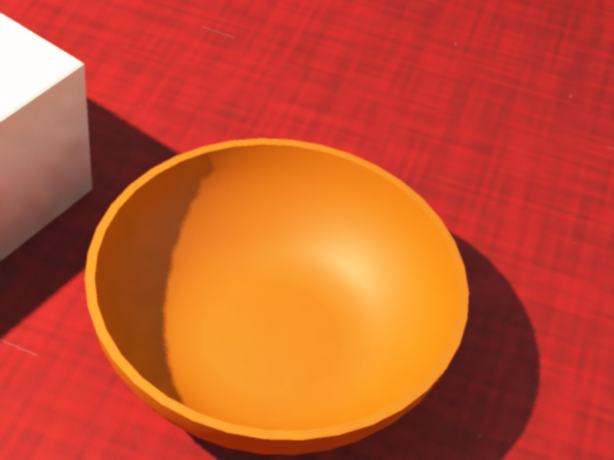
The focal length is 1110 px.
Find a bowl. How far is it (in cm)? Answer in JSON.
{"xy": [275, 294], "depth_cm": 40.4}
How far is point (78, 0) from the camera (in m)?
0.51
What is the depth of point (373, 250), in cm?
40.7
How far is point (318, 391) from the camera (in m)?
0.38
